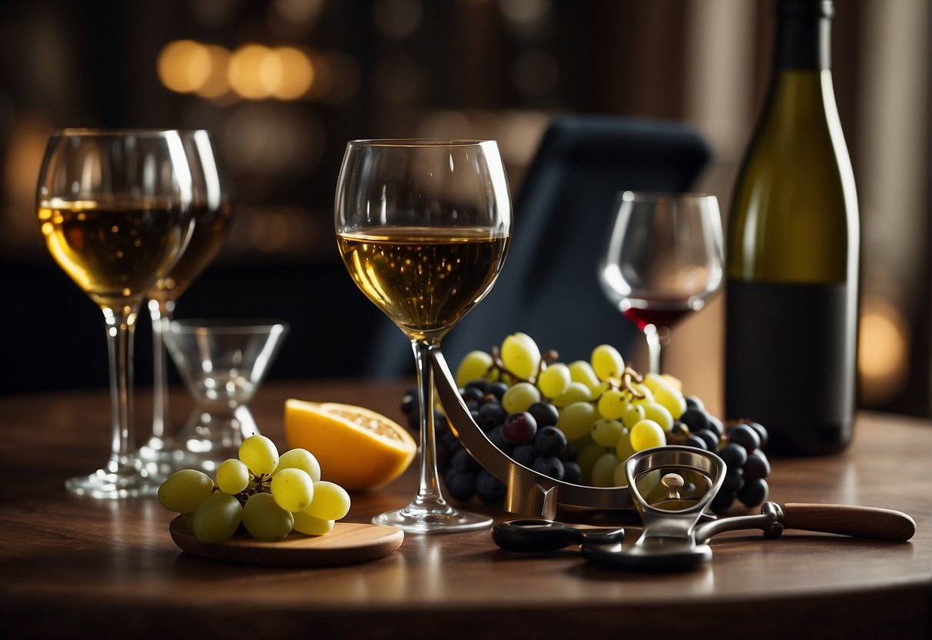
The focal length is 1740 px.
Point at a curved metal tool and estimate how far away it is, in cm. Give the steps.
Location: (512, 472)
Edge pixels: (429, 358), (629, 508)
Span in the image = √((629 - 429)² + (508 - 358)²) = 250 px
Actual span ≈ 13.3 cm
Depth = focal length × actual span / span in the image = 1740 × 13.3 / 250 = 92.6 cm
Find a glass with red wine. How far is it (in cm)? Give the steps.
Location: (661, 260)
Edge pixels: (651, 371), (677, 193)
Span in the image = √((677 - 651)² + (371 - 193)²) = 180 px
Actual span ≈ 12.7 cm
Depth = focal length × actual span / span in the image = 1740 × 12.7 / 180 = 122.8 cm
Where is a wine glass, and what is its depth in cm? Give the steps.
Location: (424, 263)
Edge pixels: (419, 140), (429, 531)
Span in the image = √((429 - 419)² + (531 - 140)²) = 391 px
Actual span ≈ 20.5 cm
Depth = focal length × actual span / span in the image = 1740 × 20.5 / 391 = 91.2 cm
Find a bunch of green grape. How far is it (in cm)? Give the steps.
Location: (586, 400)
Edge pixels: (467, 354), (676, 438)
Span in the image = √((676 - 467)² + (438 - 354)²) = 225 px
Actual span ≈ 12.8 cm
Depth = focal length × actual span / span in the image = 1740 × 12.8 / 225 = 99.0 cm
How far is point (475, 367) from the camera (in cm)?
106.2
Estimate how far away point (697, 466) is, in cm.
88.4
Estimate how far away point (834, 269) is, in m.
1.29
